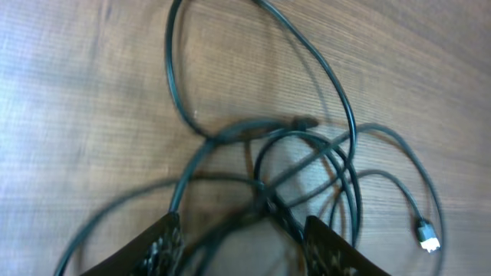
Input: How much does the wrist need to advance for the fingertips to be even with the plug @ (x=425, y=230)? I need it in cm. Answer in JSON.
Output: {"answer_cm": 9.2}
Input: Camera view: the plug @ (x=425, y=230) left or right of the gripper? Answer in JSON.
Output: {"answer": "right"}
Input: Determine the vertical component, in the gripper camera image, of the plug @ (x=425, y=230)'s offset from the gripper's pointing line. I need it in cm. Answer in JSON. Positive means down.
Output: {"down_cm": 10.0}
